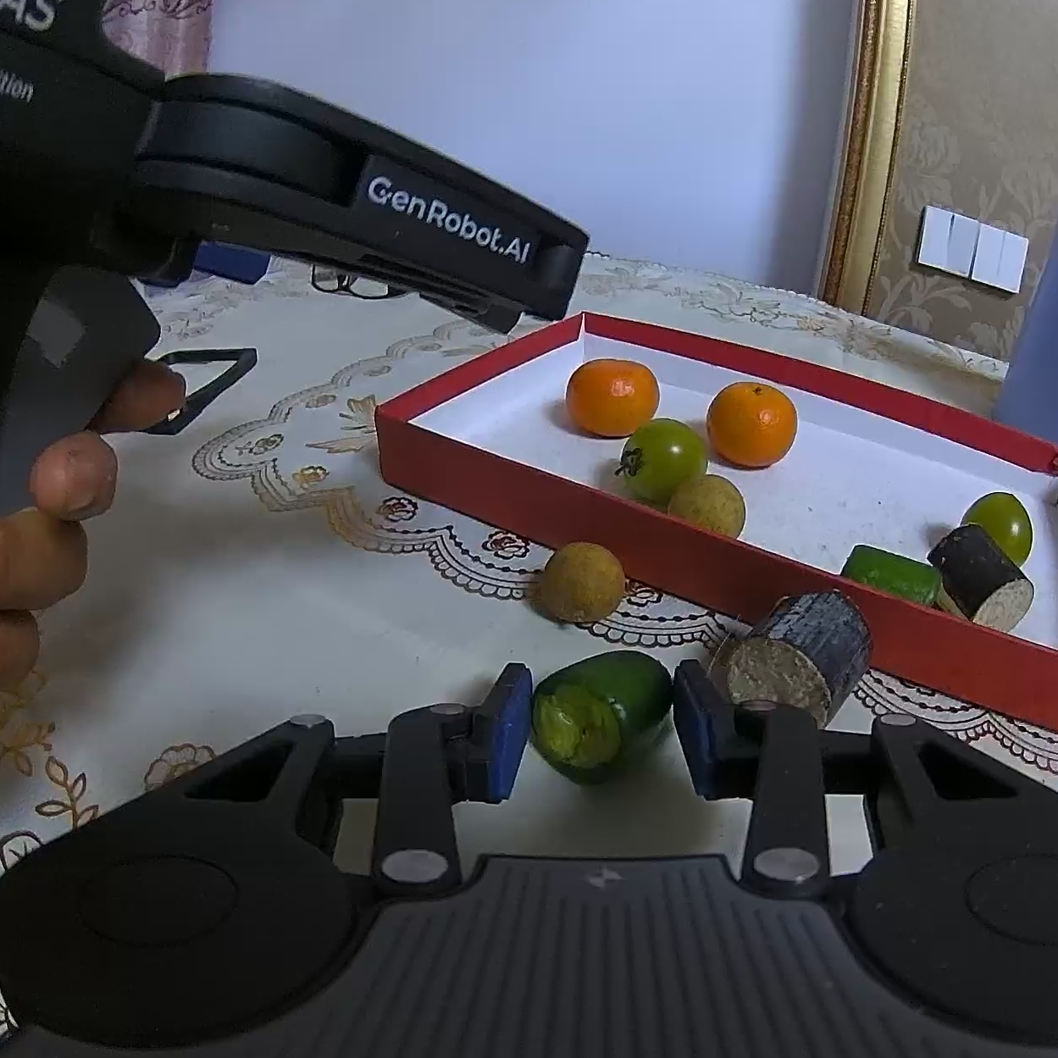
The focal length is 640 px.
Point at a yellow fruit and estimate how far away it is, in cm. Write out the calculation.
Location: (583, 584)
Edge pixels: (541, 575), (625, 591)
Size in the image = √((625 - 541)² + (591 - 575)²) = 86 px
Actual size ≈ 2.7 cm
Distance = focal length · actual size / size in the image = 640 · 2.7 / 86 = 20.1 cm
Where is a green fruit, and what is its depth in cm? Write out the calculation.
Location: (662, 455)
Edge pixels: (627, 485), (695, 431)
Size in the image = √((695 - 627)² + (485 - 431)²) = 87 px
Actual size ≈ 3.5 cm
Distance = focal length · actual size / size in the image = 640 · 3.5 / 87 = 25.7 cm
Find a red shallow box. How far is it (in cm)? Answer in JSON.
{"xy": [884, 466], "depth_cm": 30.9}
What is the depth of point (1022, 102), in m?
0.596
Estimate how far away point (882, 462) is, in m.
0.313
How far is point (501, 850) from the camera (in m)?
0.135
